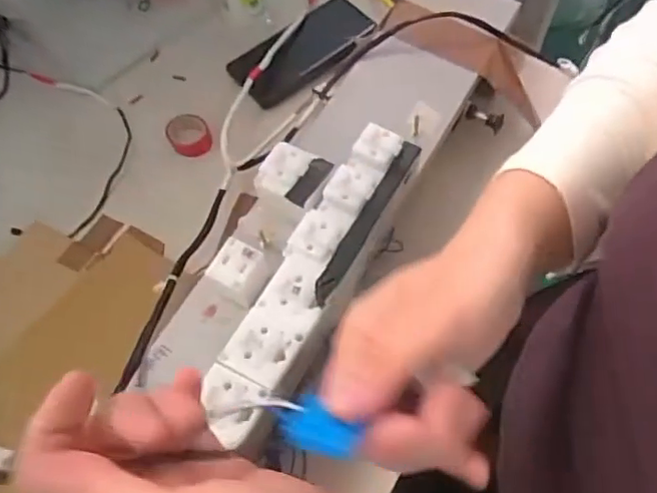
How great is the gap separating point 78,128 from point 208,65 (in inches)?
6.35

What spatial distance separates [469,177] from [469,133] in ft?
0.152

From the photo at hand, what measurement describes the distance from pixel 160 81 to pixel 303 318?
0.397m

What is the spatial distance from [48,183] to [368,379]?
555 mm

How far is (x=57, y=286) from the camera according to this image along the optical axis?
0.565 metres

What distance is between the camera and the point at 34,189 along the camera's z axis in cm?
65.9

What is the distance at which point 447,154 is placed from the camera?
587 mm

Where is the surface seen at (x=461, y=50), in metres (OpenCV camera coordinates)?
(0.130, -0.192, 0.572)

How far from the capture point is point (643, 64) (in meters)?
0.338

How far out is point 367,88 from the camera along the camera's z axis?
580 millimetres

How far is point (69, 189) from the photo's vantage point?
2.171 ft

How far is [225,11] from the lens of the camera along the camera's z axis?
704mm

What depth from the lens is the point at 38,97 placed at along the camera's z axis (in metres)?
0.673

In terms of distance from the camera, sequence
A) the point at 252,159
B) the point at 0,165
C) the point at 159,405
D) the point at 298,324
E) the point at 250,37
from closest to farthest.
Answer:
the point at 159,405
the point at 298,324
the point at 252,159
the point at 0,165
the point at 250,37

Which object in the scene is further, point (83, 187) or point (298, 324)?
point (83, 187)

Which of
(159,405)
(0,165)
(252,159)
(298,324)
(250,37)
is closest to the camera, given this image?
(159,405)

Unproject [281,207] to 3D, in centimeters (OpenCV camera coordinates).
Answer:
(-3.9, -3.2, 50.1)

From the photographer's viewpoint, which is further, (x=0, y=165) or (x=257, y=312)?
(x=0, y=165)

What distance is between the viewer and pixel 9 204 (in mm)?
652

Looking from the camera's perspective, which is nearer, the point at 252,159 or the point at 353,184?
the point at 353,184

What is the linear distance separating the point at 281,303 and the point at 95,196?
337 millimetres

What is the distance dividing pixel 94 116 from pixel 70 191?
0.087 metres

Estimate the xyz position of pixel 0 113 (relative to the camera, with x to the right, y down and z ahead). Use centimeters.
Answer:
(-35.2, -14.2, 66.4)
